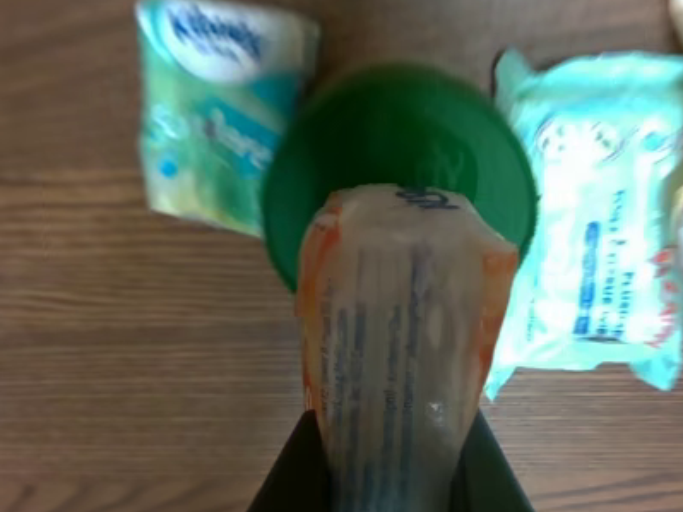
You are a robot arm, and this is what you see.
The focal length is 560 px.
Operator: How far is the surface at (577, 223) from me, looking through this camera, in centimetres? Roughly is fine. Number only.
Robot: 19
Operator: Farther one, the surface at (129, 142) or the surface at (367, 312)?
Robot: surface at (129, 142)
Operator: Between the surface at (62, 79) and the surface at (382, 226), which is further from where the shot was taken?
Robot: surface at (62, 79)
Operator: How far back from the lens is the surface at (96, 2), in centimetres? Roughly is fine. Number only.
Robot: 20
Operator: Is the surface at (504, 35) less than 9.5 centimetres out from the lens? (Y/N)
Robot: N
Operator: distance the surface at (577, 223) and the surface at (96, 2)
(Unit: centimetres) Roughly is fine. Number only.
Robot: 18
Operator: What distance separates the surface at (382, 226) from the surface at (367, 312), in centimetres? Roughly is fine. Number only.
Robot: 1
